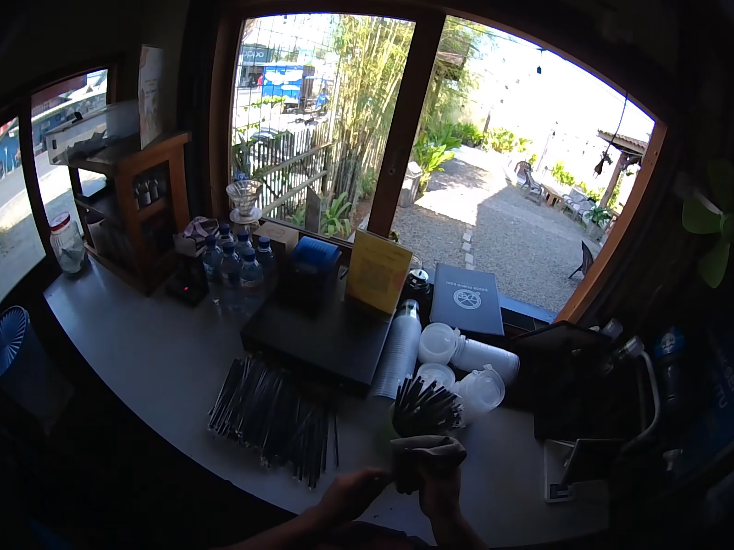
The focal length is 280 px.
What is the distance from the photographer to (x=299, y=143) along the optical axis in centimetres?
297.3

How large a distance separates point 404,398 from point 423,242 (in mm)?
3121

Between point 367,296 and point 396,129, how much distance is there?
474 mm

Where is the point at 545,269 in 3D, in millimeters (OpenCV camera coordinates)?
(2710, -68, 3675)

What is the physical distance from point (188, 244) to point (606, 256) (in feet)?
4.306

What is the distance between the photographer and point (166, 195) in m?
0.714

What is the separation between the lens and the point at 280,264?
29.45 inches

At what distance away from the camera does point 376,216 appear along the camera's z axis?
876mm

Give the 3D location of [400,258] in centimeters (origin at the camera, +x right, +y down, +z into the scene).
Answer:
(8.1, -4.0, 66.8)

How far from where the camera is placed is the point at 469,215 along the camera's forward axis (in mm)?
4690

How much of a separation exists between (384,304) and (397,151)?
1.414ft

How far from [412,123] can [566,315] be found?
2.733ft

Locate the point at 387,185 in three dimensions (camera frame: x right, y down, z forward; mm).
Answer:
(59, -265, 811)

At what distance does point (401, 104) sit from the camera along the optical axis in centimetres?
65.9

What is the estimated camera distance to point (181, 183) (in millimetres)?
749

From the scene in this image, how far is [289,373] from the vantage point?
25.00 inches

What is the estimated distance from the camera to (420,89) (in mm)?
622
